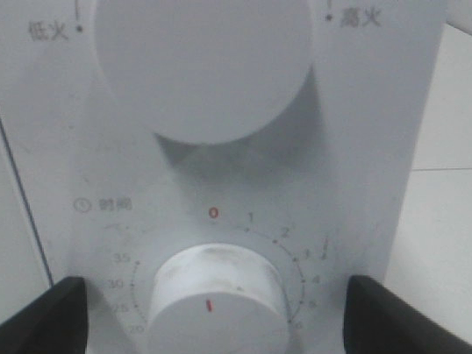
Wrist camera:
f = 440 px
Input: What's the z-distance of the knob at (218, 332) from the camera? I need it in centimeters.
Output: 11 centimeters
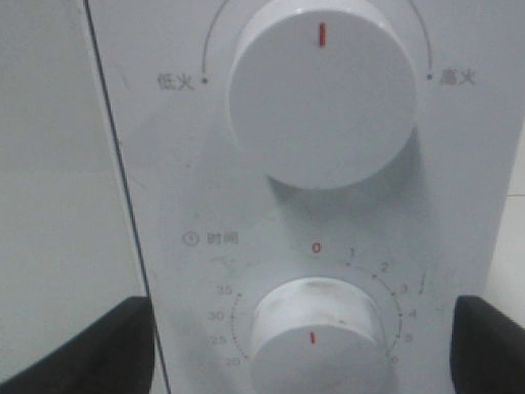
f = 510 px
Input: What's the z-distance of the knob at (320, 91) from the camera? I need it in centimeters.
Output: 9 centimeters
